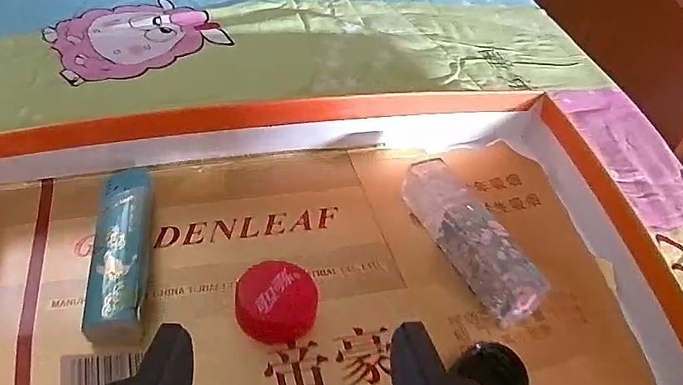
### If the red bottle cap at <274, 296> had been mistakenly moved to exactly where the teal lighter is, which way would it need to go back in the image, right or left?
right

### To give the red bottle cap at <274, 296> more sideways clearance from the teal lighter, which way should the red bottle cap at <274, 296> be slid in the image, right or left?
right

